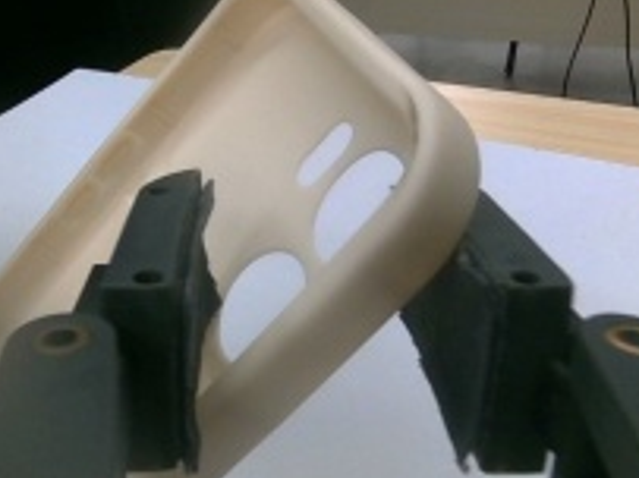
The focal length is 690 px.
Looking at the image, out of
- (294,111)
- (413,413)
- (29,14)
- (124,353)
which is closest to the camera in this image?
(124,353)

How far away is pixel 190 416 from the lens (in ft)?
0.243

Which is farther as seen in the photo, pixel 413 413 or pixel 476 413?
pixel 413 413

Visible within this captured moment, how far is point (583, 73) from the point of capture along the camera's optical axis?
1512 millimetres

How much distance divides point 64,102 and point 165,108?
0.421 metres

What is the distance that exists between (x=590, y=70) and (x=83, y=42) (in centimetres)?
113.4

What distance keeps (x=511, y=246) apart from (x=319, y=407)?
0.665 ft

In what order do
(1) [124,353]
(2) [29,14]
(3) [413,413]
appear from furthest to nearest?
(2) [29,14]
(3) [413,413]
(1) [124,353]

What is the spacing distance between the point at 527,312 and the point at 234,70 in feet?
0.293

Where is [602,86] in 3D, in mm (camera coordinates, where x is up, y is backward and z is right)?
(330, -1513, 602)

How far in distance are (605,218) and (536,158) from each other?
6.0 cm

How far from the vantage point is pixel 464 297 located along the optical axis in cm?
8.0

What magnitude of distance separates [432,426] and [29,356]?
0.215 meters

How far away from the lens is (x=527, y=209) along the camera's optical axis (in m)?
0.354

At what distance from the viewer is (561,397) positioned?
7.6cm

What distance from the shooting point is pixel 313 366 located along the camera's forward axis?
84 mm

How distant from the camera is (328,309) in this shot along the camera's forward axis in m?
0.080

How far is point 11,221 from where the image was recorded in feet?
1.305

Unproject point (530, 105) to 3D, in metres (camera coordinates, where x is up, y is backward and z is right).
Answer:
(0.091, -0.471, 0.140)

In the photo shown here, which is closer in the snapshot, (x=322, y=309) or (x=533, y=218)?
(x=322, y=309)

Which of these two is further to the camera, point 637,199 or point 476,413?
point 637,199

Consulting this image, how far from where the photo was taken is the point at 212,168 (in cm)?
13.6

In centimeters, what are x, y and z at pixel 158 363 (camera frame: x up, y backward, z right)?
(-1.3, -7.3, -1.7)
